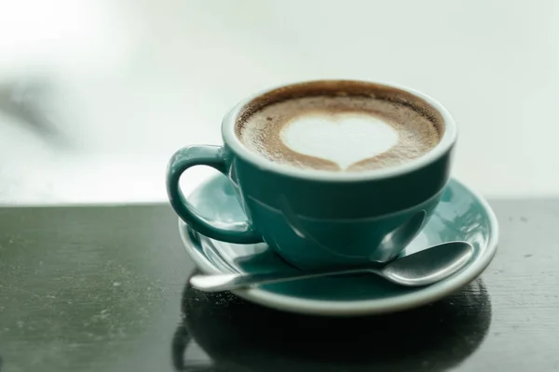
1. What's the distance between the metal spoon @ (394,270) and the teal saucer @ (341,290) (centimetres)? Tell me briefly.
Around 2.6 cm, point to point.
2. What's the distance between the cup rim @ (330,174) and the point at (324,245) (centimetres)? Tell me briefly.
Around 3.8 cm, point to point.
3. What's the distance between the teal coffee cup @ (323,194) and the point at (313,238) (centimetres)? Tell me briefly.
Around 2.6 cm, point to point.
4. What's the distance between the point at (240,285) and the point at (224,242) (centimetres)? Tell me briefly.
Around 6.3 cm, point to point.
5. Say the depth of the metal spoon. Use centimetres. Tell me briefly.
The depth is 45.9 cm.
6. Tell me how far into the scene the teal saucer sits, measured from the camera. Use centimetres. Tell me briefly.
Roughly 45.8 cm from the viewpoint.
